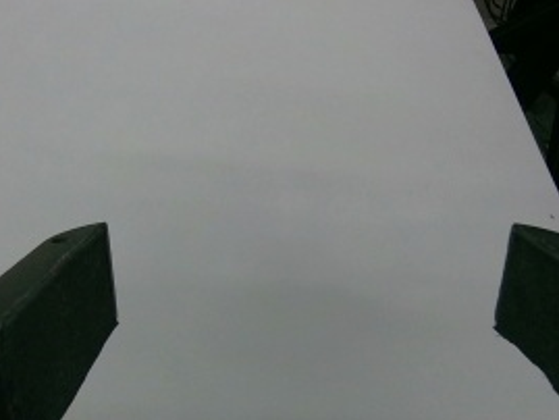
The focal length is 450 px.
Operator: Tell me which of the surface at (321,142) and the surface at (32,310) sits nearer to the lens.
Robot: The surface at (32,310)
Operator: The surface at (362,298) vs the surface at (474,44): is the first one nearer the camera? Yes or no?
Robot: Yes
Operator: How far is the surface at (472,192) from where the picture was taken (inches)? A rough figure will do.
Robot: About 9 inches
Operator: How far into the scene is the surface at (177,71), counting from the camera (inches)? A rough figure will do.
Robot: About 10 inches
